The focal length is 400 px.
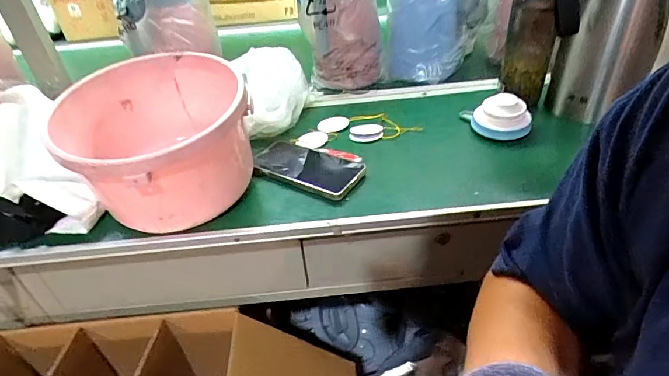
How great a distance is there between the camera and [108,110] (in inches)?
21.58

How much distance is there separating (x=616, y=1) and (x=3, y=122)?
0.907m

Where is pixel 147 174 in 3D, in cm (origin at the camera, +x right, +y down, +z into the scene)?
(-18.6, -1.4, 40.1)

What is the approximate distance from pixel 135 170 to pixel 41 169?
0.863ft

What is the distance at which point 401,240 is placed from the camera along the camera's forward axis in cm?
55.2

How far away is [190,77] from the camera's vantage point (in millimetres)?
562

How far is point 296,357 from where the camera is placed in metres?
0.580

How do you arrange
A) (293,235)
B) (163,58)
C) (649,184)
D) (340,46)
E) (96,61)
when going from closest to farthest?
(649,184)
(293,235)
(163,58)
(340,46)
(96,61)

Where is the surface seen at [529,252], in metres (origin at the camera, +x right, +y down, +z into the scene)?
(0.160, 0.053, 0.330)

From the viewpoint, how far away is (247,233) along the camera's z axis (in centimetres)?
48.6

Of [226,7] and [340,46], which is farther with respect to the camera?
[226,7]

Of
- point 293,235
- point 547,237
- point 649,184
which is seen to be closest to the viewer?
point 649,184

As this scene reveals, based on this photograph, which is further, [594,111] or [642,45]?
[594,111]

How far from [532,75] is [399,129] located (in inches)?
10.03

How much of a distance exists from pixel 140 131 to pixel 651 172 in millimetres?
597

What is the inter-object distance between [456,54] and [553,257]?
2.102 ft

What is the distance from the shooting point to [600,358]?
0.915ft

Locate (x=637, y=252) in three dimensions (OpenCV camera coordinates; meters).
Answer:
(0.170, 0.036, 0.227)

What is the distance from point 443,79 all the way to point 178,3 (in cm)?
53.9

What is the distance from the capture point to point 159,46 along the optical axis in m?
0.751

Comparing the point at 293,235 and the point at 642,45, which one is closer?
the point at 293,235

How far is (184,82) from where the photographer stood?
0.572m

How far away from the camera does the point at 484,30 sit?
2.890 ft
